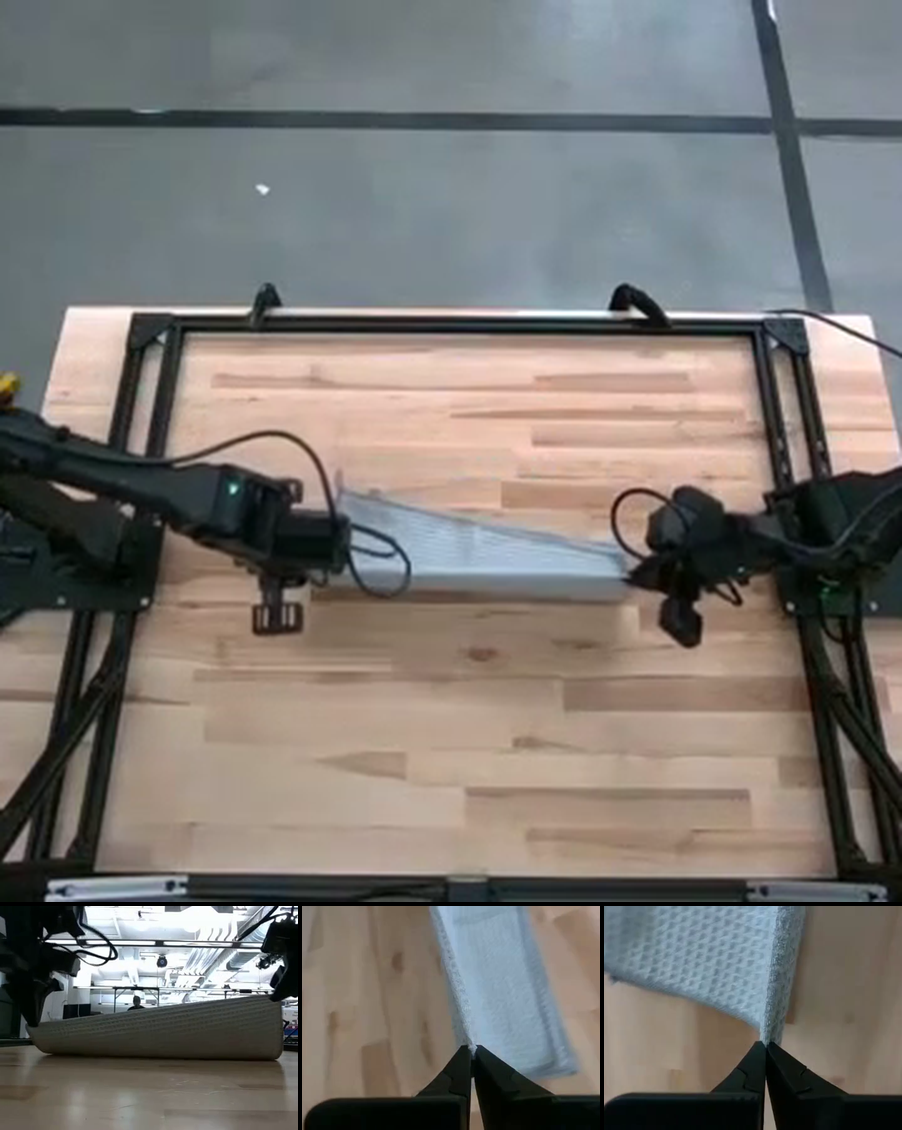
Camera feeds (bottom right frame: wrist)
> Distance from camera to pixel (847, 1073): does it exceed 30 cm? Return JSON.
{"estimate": false}
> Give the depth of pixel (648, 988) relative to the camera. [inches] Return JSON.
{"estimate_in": 5.9}
